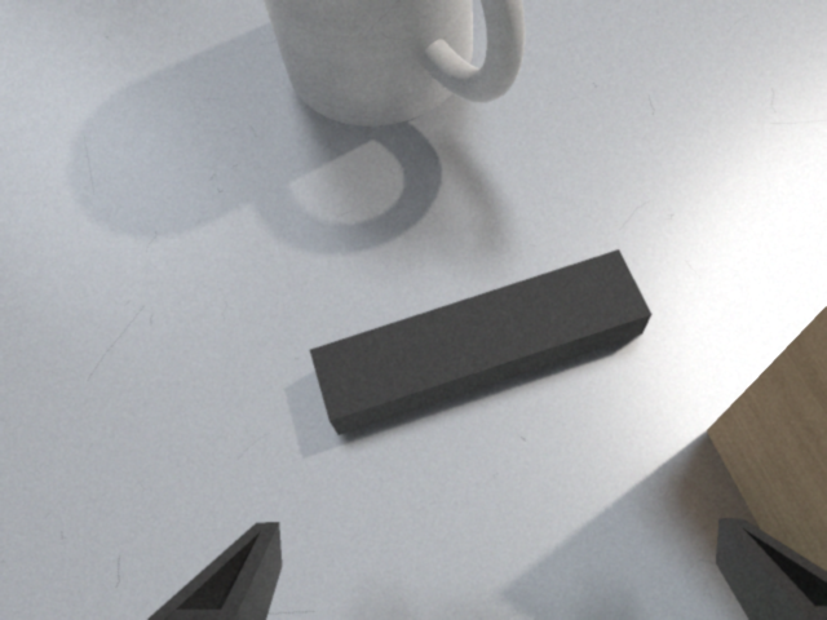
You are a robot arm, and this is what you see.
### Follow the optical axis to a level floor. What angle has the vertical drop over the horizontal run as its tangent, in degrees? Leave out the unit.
65

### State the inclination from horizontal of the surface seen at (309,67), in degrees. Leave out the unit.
90

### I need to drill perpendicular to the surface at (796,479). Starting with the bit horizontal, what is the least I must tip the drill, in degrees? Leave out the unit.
0

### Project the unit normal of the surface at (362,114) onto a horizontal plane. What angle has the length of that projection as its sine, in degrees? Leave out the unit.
90

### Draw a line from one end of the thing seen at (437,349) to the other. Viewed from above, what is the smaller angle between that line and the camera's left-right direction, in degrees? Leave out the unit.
18

